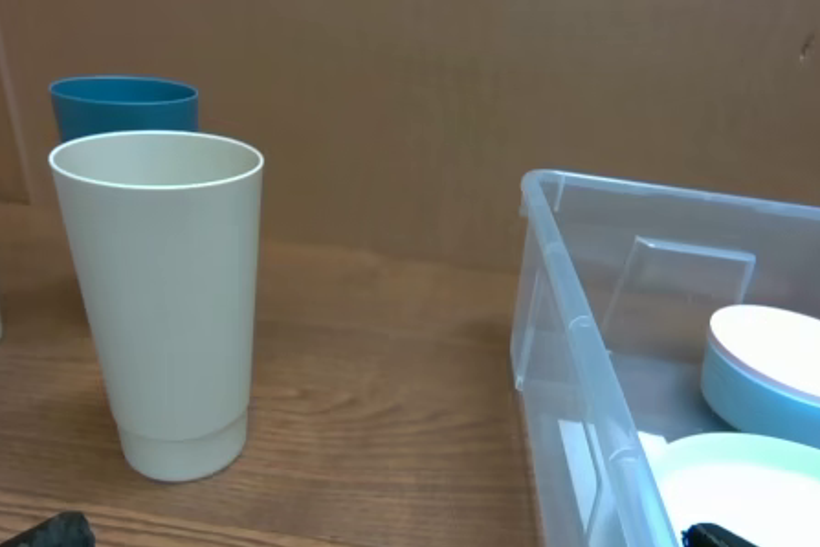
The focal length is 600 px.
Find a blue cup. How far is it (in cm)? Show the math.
Position in the image: (121, 107)
Endpoints: (53, 110), (196, 100)
Size in the image = sqrt((196 - 53)**2 + (110 - 100)**2) = 143 px
Physical size ~ 8.3 cm
Distance from the camera = focal length * physical size / size in the image = 600 * 8.3 / 143 = 34.8 cm
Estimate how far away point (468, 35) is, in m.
0.51
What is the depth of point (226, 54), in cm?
53.6
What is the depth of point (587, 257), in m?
0.45
